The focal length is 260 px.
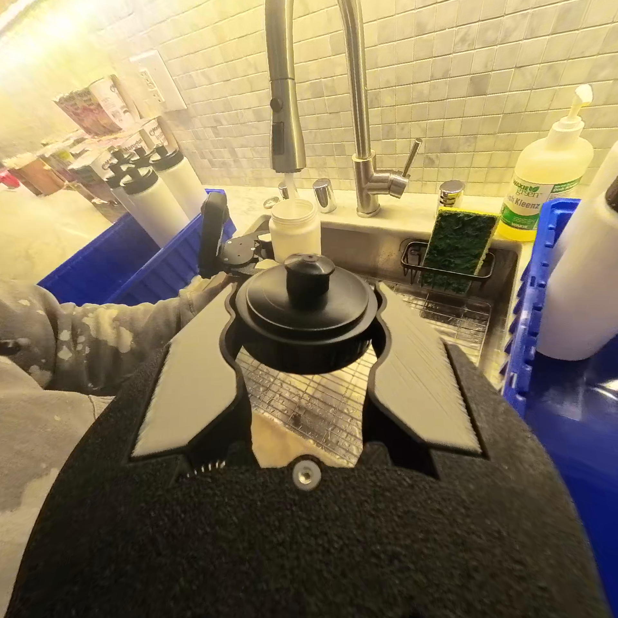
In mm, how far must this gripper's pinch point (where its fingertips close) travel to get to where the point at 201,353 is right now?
81

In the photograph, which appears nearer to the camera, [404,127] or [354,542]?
[354,542]

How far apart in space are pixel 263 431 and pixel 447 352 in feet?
1.065

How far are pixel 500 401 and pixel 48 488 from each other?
0.280 metres

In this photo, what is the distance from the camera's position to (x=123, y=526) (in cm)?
4.5

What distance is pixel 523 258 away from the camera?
40.6 centimetres

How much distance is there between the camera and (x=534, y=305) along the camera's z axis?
263 millimetres

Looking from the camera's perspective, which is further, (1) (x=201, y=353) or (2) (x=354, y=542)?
(1) (x=201, y=353)

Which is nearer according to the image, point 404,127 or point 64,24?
point 404,127

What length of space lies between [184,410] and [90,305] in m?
0.444

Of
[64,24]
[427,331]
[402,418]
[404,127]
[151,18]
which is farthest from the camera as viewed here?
[64,24]

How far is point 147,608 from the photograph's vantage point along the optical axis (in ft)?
0.121

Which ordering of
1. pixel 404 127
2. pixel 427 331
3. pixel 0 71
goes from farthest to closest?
pixel 0 71
pixel 404 127
pixel 427 331

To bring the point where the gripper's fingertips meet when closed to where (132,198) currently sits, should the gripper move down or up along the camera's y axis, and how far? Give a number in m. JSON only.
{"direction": "up", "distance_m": 0.193}

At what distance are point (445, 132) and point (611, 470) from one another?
51.6 centimetres

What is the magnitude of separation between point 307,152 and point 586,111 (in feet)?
1.580

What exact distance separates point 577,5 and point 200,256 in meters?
0.552

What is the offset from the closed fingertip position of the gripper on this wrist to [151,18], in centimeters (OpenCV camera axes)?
(-33.4, -60.2, 39.8)

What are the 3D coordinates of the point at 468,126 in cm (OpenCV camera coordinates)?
(27.0, -31.0, 43.9)

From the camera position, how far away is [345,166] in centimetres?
60.4

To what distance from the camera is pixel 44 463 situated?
19.1 centimetres

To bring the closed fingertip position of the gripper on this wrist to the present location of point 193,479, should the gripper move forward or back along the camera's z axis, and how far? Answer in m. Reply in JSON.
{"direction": "back", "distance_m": 0.102}

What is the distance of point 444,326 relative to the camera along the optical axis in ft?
1.818

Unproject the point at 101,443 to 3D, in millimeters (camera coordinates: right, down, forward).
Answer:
(-48, 31, 61)

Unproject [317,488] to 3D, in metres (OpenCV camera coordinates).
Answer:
(0.002, 0.035, 0.051)

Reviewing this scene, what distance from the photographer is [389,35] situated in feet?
1.308

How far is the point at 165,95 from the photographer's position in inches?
26.87
